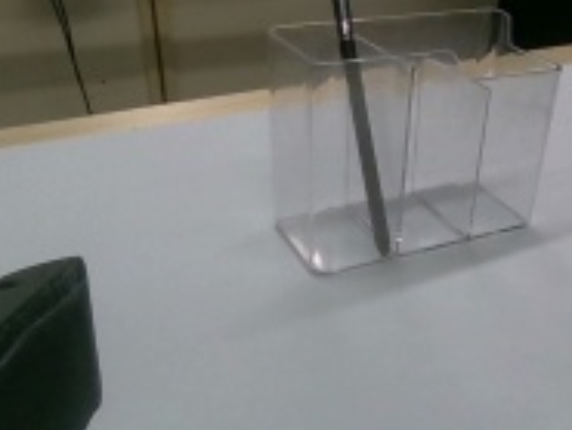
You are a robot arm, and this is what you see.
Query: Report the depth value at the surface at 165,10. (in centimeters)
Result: Depth: 153.4 centimeters.
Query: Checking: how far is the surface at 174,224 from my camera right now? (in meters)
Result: 0.353 meters, roughly.
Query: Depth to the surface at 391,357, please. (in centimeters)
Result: 26.0 centimeters or so.
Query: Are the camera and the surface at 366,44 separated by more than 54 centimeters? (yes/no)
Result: no
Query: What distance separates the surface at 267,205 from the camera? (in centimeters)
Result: It's about 37.0 centimeters away.
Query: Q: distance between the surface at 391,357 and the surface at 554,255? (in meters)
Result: Around 0.116 meters.
